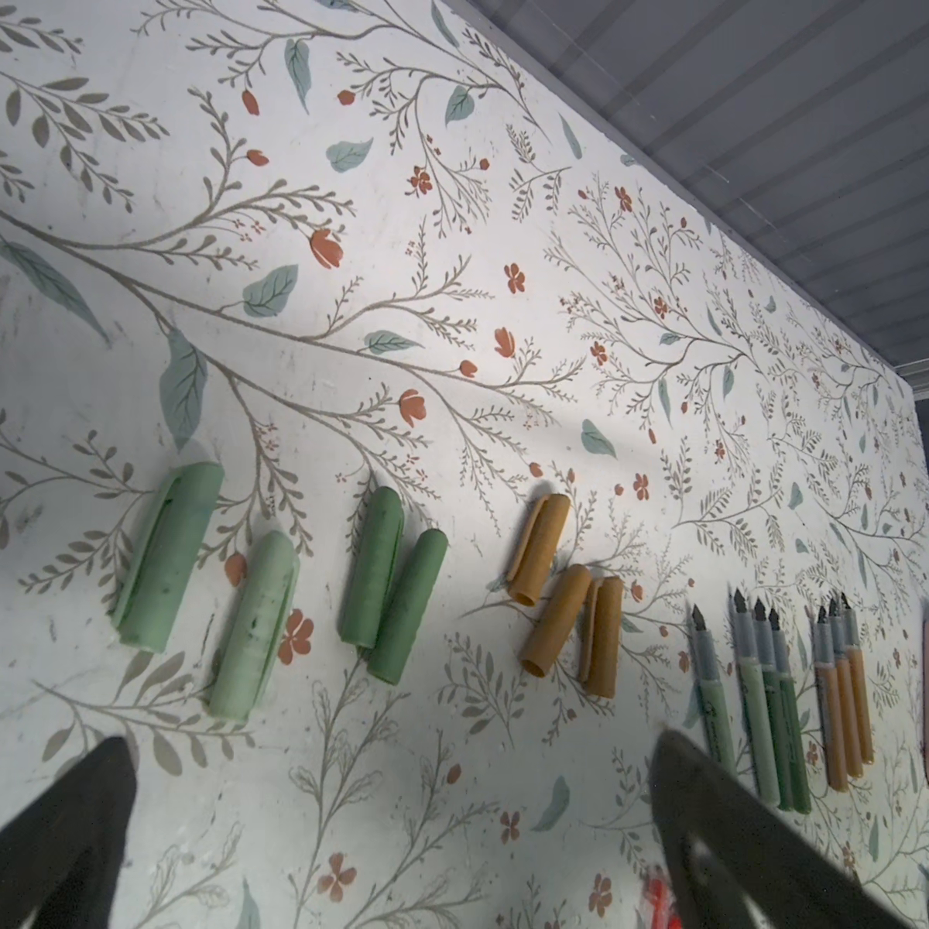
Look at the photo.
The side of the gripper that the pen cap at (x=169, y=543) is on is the left.
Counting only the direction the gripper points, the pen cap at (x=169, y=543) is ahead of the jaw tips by seven centimetres.
